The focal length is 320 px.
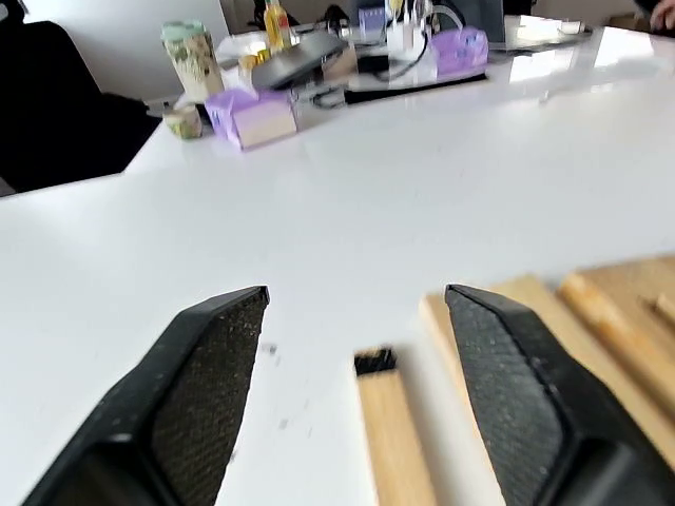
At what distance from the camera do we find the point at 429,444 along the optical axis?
0.158 m

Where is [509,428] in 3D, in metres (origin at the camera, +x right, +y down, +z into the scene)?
(0.032, 0.030, 0.063)

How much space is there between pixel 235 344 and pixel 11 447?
20.7cm

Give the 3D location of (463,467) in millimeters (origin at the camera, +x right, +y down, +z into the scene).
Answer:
(53, 89, 148)

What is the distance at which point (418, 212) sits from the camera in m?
0.304

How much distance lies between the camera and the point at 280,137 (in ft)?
1.602

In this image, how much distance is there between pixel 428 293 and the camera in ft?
0.751

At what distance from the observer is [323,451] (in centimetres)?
16.0

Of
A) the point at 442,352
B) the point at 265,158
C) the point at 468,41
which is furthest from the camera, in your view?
the point at 468,41

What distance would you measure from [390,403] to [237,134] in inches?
17.02

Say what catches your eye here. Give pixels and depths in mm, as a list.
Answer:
- short crossbar (389, 431): 158 mm

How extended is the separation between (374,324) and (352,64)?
76.0cm

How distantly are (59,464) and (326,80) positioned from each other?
0.818 meters

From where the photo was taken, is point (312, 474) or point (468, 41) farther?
point (468, 41)

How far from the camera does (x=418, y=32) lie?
0.743 meters

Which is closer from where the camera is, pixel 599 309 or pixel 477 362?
pixel 477 362

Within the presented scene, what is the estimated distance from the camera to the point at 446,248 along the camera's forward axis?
0.262m

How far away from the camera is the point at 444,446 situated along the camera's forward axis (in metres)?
0.156
